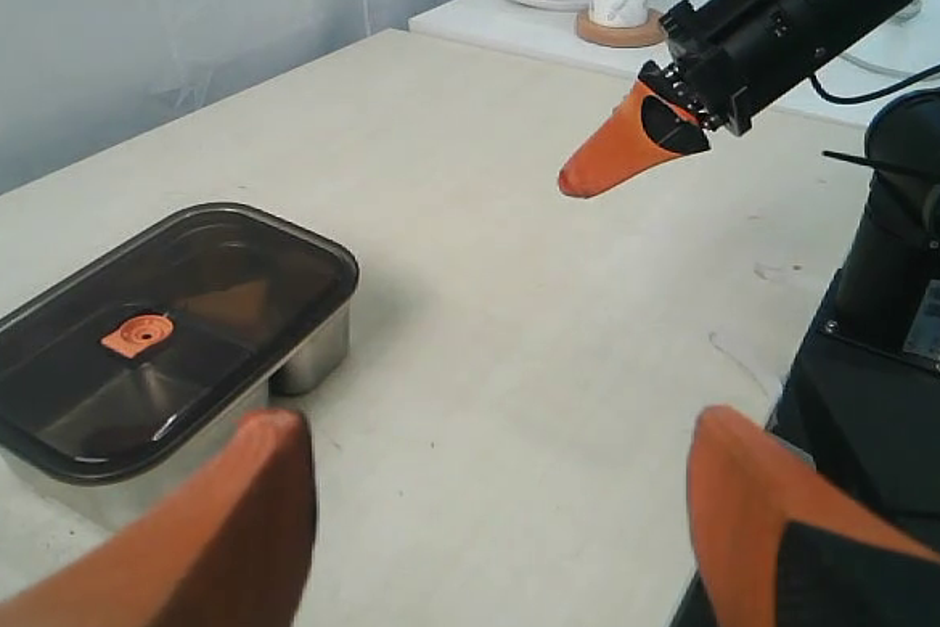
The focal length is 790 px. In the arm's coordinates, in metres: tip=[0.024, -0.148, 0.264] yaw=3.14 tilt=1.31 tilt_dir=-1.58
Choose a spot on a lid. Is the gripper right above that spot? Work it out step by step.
Lid: pixel (111, 367)
Going straight down, the gripper lands: below the picture
Gap right in the picture ~ -0.215 m
Gap up in the picture ~ 0.261 m
Picture right, in the arm's axes = (cos(yaw), sin(yaw)) = (cos(3.14), sin(3.14)) = (-1.000, 0.002)
Picture up, in the arm's axes = (-sin(yaw), cos(yaw)) = (-0.002, -1.000)
Move = gap right * picture right + gap up * picture up = -0.215 * (-1.000, 0.002) + 0.261 * (-0.002, -1.000) = (0.214, -0.261) m
Goal = tip + move = (0.024, -0.148) + (0.214, -0.261) = (0.238, -0.409) m
Distance to move = sqrt(0.214**2 + (-0.261)**2) = 0.338 m
Lined up (within 0.02 m)? 0.338 >= 0.02, so no
